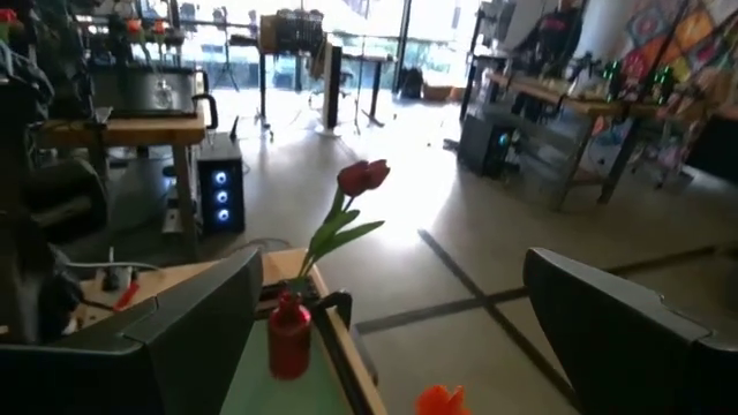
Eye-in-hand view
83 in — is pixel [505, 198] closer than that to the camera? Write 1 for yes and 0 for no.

0

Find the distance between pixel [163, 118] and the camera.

1423 mm

